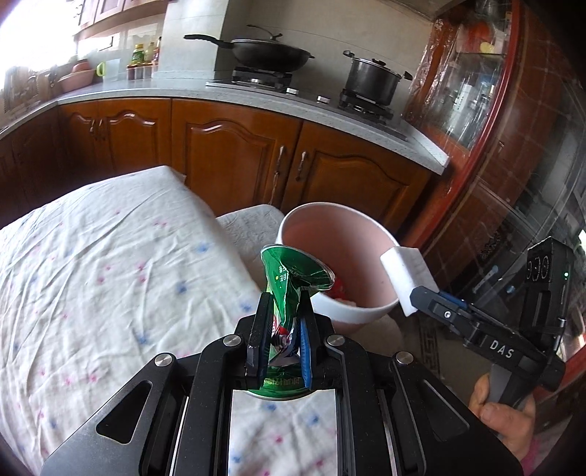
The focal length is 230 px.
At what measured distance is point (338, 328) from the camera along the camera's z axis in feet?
0.852

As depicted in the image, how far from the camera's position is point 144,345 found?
16.9 cm

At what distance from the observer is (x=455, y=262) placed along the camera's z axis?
47.6cm

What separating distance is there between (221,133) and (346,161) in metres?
0.410

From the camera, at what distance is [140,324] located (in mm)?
182

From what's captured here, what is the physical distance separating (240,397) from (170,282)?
0.141 metres

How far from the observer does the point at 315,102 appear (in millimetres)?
625

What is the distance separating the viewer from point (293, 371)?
8.9cm

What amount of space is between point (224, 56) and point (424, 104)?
0.959m

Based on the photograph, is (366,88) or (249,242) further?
(366,88)

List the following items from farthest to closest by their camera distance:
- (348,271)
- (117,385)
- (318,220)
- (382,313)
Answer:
(348,271)
(318,220)
(382,313)
(117,385)

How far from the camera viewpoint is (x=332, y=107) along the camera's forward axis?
637mm

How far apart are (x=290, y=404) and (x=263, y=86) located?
0.892 meters

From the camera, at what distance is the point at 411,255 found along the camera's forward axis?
185mm

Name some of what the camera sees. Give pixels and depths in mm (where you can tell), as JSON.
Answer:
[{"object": "wok", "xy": [271, 51], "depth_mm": 594}, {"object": "white dotted cloth", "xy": [109, 263], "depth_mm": 217}, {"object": "pink bin", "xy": [351, 238], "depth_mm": 393}, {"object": "pot", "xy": [374, 78], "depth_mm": 619}, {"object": "red glass-fronted cupboard", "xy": [513, 127]}, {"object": "crushed green can", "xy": [293, 282], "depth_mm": 98}]

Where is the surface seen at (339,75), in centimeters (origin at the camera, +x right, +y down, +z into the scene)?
(28.4, -81.4, 87.2)

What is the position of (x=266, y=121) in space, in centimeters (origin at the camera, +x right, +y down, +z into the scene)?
(-4.5, -35.5, 60.4)

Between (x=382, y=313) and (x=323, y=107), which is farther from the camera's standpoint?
(x=323, y=107)
